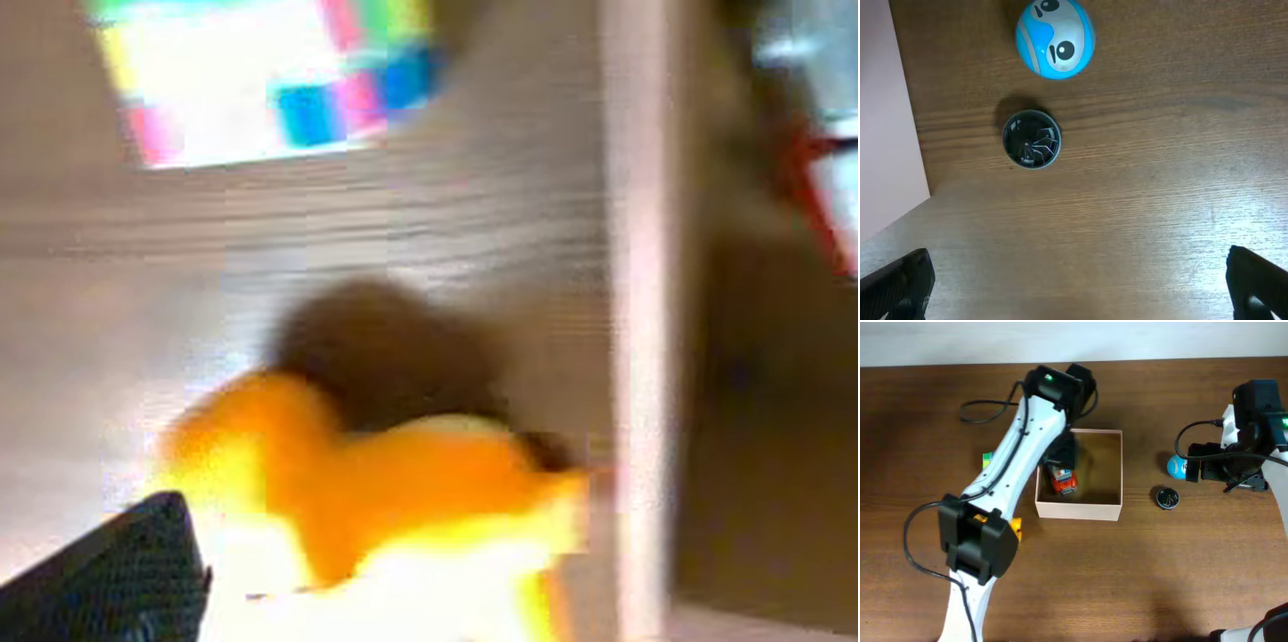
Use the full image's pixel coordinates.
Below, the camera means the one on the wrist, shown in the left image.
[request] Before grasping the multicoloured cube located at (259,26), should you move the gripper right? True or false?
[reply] false
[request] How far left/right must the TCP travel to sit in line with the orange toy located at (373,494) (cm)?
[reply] 5.4 cm left
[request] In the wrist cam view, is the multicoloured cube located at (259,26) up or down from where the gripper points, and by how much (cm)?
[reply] 3.5 cm up
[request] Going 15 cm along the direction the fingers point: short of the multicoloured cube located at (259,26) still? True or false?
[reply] false
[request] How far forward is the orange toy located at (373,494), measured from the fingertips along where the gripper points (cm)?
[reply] 11.8 cm
